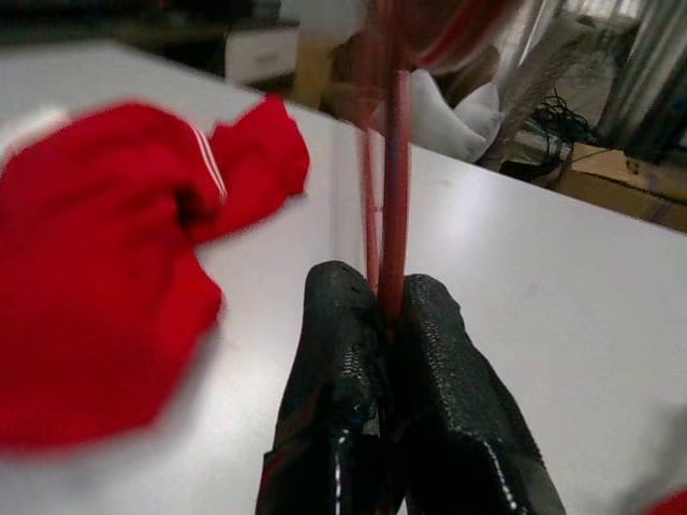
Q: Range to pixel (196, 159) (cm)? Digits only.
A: 40.0
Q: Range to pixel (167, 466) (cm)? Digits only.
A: 22.6
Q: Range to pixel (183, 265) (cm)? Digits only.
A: 30.8
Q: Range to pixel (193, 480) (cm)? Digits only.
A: 22.2
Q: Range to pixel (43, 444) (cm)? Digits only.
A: 20.5
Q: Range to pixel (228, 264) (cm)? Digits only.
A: 36.8
